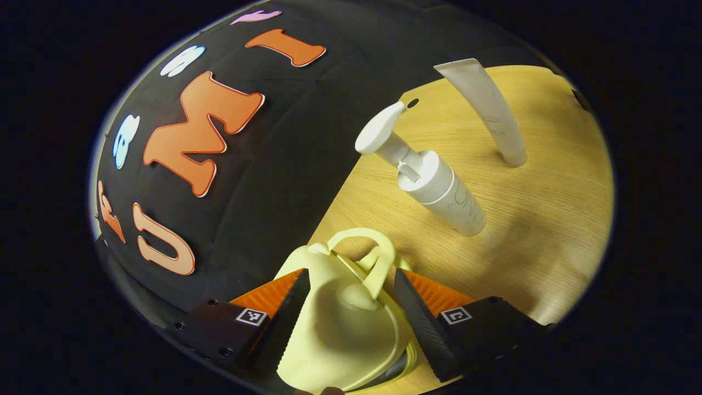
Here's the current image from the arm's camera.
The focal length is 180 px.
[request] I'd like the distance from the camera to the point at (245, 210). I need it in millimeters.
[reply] Somewhere near 525 millimeters.
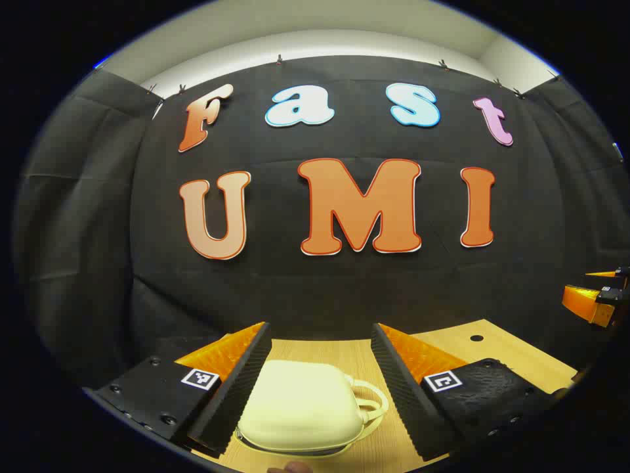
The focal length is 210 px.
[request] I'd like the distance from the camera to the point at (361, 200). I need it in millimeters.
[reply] Somewhere near 616 millimeters.
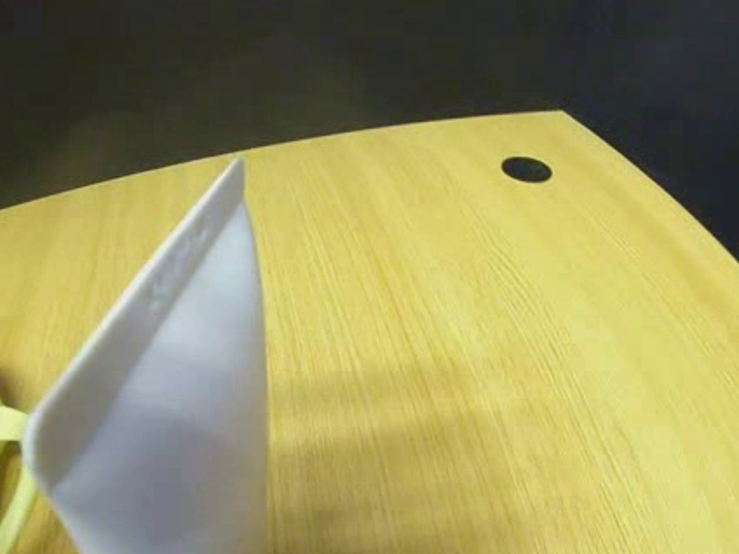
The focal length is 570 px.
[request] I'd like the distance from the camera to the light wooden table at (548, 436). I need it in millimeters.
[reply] Somewhere near 352 millimeters.
